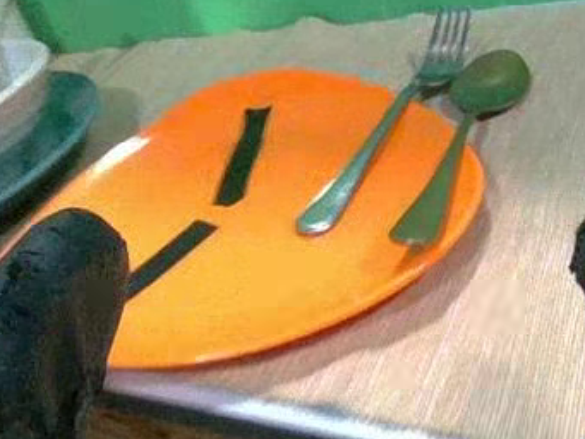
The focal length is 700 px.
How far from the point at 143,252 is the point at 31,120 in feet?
0.45

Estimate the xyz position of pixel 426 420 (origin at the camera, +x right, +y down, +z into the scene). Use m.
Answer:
(0.042, 0.063, 0.219)

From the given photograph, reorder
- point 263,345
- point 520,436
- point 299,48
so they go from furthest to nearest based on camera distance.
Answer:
point 299,48
point 263,345
point 520,436

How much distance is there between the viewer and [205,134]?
41.0 cm

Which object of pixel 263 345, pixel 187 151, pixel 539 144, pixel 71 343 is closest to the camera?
pixel 71 343

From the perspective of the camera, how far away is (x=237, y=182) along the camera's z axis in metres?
0.36

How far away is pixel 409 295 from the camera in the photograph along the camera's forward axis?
0.26m

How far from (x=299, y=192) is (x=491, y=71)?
0.12m

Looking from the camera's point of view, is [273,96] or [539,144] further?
[273,96]

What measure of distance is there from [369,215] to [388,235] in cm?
3.0

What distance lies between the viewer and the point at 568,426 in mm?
202

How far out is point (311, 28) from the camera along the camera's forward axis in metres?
0.52

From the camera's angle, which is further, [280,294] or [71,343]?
[280,294]

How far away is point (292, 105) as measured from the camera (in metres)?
0.41

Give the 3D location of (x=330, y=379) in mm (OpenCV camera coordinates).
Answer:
(13, 55, 243)

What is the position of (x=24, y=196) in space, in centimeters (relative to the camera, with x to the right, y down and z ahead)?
(-15.3, -1.3, 40.0)

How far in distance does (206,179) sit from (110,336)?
0.917 feet

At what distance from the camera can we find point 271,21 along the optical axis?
54.4cm

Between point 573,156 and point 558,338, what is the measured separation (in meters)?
0.11

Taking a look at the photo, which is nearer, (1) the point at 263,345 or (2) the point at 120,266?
(2) the point at 120,266

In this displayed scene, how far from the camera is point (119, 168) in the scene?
0.40 meters

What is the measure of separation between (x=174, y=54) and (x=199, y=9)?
42 mm

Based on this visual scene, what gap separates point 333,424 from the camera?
0.751 feet
